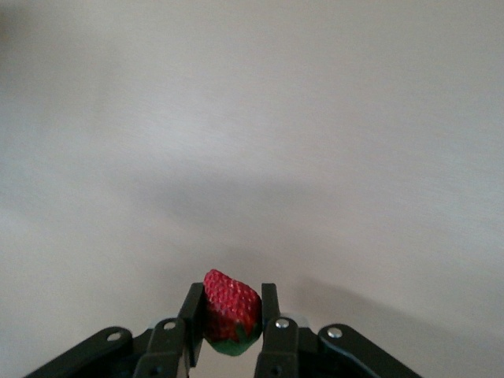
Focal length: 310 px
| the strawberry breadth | 24mm |
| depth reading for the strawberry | 129mm |
